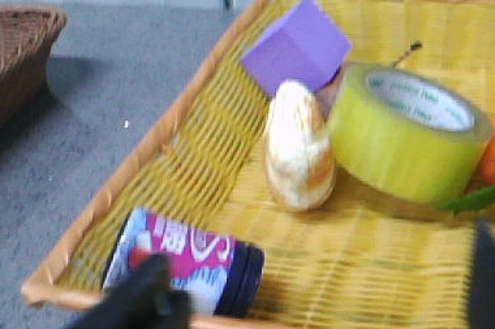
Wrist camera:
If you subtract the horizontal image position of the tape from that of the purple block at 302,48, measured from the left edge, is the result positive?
No
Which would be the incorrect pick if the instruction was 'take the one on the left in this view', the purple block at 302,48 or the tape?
The tape
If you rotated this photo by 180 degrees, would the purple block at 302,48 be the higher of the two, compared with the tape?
No
